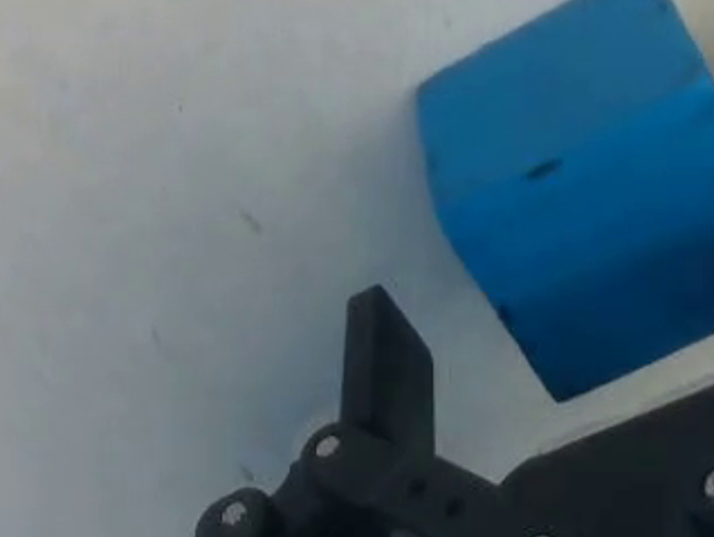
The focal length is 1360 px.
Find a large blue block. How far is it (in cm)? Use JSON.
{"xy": [605, 185], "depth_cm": 22.1}
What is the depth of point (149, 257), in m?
0.286
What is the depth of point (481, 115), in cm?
24.0
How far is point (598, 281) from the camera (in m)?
0.233
